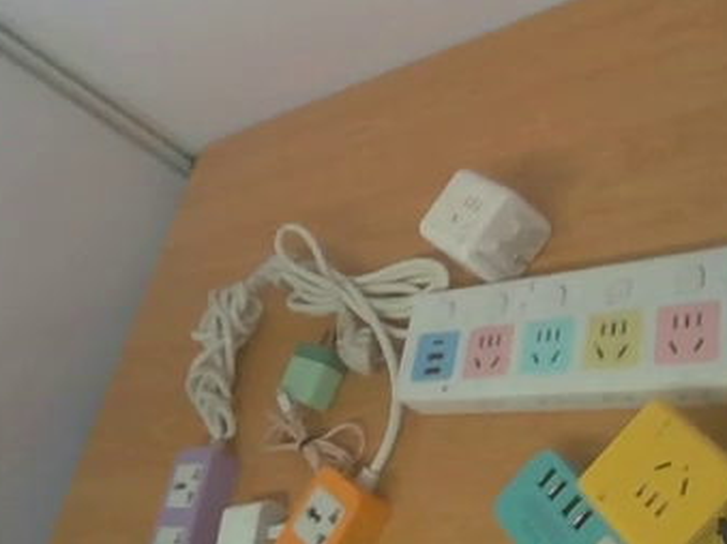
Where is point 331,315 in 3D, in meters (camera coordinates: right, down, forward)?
(-0.027, 0.035, 0.698)

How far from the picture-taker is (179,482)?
682mm

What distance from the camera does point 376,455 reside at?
59.2cm

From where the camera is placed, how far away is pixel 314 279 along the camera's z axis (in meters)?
0.68

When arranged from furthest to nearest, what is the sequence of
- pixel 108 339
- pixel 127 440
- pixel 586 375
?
pixel 108 339, pixel 127 440, pixel 586 375

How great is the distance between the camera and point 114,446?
0.83 metres

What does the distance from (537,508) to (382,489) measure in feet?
0.47

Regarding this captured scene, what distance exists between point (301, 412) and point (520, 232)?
23.1cm

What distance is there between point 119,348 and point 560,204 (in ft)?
1.91

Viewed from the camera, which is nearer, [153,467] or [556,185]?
[556,185]

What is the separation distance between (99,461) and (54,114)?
0.40 meters

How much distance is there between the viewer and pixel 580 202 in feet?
1.87

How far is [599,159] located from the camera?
57.8 cm

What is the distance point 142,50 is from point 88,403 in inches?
15.47

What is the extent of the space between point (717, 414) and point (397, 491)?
21.3 cm

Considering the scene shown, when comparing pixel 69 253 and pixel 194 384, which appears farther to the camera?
pixel 69 253

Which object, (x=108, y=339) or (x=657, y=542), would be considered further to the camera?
(x=108, y=339)

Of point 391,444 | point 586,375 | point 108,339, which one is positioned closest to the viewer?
point 586,375

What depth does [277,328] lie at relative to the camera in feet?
2.43

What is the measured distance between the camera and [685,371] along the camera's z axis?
43.1 cm

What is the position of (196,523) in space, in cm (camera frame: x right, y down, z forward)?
(-12.7, 18.9, 64.6)

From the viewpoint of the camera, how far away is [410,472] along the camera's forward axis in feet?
1.85

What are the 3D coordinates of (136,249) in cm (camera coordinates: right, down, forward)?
(-27.1, -2.7, 100.0)
